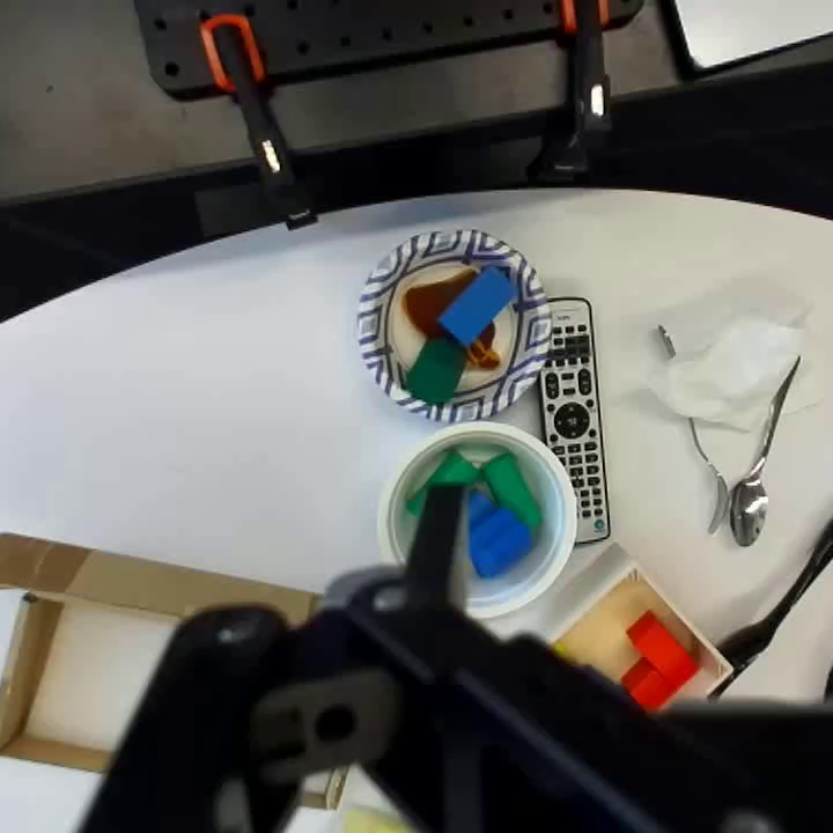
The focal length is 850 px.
| the patterned bowl at column 432, row 256 real width | 151 mm |
| the white bowl at column 499, row 594 distance from lens | 676 mm |
